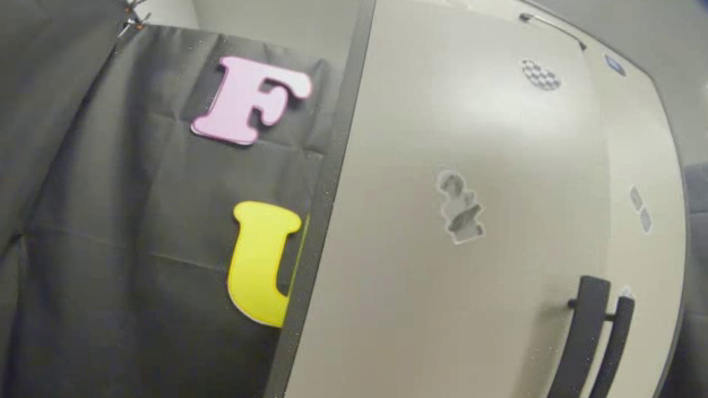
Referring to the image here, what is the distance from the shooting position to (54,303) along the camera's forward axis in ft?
2.000

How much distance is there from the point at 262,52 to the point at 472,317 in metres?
1.117

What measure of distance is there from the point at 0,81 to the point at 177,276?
713 millimetres

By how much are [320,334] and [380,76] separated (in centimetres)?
27.7

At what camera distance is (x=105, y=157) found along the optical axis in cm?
77.6

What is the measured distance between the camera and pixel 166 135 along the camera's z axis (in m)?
0.870

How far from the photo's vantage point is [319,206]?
0.303 meters

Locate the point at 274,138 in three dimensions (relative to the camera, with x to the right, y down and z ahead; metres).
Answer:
(-0.210, -0.193, 0.970)

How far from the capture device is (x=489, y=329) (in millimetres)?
278

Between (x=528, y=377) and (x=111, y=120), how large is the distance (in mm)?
1076

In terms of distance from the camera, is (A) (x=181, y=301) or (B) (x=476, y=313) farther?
(A) (x=181, y=301)

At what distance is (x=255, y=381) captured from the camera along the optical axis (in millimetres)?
761

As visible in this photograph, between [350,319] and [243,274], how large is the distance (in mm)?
607

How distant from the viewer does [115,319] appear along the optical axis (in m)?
0.674

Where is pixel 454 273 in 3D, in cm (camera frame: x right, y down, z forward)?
(8.6, 6.6, 29.0)

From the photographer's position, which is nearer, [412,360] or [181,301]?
[412,360]

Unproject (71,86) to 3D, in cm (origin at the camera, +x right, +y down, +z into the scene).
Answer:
(-73.9, -41.7, 74.6)

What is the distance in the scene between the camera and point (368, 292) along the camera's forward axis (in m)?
0.281

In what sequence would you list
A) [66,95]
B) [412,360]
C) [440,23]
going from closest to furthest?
[412,360] < [440,23] < [66,95]

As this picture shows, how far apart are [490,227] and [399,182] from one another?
91 millimetres

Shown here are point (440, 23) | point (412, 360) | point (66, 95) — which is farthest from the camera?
point (66, 95)

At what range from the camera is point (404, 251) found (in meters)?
0.293

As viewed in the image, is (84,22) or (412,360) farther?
(84,22)
